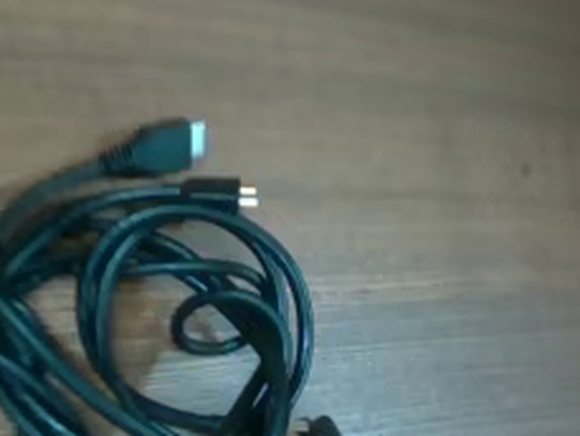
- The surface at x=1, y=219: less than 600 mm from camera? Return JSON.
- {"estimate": true}
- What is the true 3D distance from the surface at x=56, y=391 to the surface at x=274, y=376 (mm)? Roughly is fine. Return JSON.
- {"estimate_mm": 76}
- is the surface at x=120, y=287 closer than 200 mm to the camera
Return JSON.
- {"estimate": false}
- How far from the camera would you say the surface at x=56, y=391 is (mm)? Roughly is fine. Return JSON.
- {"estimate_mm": 244}
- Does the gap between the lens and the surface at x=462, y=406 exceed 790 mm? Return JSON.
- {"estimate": false}
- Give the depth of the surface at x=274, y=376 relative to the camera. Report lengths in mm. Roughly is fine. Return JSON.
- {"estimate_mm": 282}
